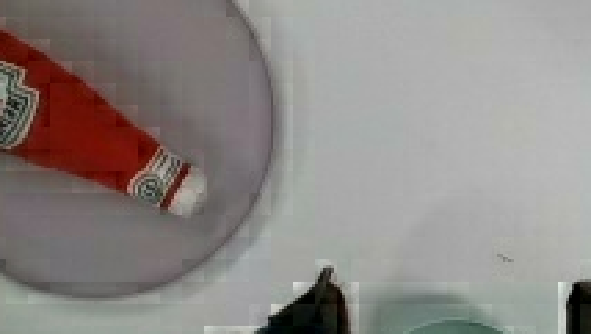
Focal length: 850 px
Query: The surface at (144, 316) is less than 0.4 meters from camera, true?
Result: No.
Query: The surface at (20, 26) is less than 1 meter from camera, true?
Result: Yes.
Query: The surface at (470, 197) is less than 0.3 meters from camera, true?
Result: No.
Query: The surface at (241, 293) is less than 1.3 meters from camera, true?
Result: Yes.
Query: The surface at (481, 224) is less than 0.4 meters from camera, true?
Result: No.
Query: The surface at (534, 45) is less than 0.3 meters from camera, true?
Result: No.
